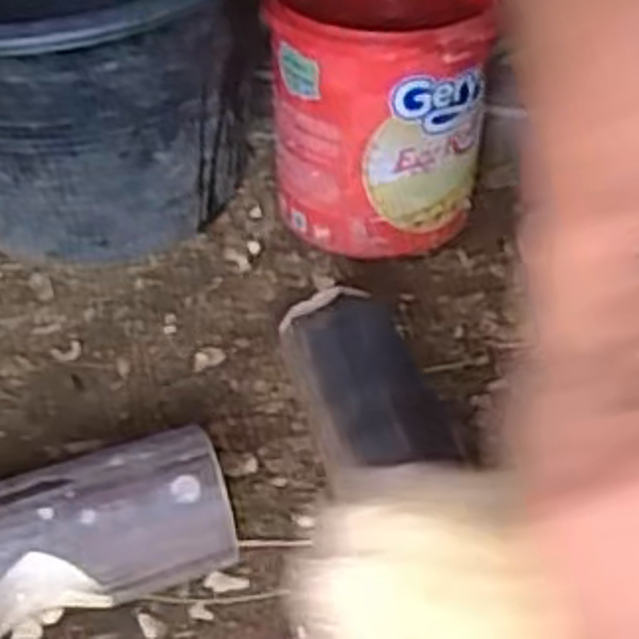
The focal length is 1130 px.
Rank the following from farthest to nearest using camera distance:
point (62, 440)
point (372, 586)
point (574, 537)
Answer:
1. point (62, 440)
2. point (372, 586)
3. point (574, 537)

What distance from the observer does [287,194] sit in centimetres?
72.6

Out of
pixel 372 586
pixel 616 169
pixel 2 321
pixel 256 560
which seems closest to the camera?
pixel 616 169

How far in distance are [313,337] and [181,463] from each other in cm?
9.3

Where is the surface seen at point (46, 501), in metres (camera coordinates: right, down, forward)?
(-0.120, 0.080, 0.497)

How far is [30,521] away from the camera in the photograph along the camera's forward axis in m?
0.49

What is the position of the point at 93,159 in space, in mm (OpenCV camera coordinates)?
(-129, -92, 645)

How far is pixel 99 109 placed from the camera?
0.62 m

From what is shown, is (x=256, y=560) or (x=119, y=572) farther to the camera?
(x=256, y=560)

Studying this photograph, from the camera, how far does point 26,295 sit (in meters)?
0.71

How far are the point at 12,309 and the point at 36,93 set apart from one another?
15.7cm

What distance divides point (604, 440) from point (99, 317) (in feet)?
1.63

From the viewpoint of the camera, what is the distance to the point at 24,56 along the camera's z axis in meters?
0.57

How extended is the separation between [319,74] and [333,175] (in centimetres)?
7.1

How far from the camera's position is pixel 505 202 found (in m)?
0.74

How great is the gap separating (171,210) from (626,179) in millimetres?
474

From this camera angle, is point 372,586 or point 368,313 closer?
point 372,586

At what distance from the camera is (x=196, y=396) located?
64.5cm

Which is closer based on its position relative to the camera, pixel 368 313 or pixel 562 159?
pixel 562 159

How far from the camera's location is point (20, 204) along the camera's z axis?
2.222 feet

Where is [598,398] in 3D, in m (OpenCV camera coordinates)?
(0.061, 0.017, 0.247)

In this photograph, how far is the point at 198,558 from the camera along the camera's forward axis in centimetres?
50.9

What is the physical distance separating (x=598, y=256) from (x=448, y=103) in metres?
0.41
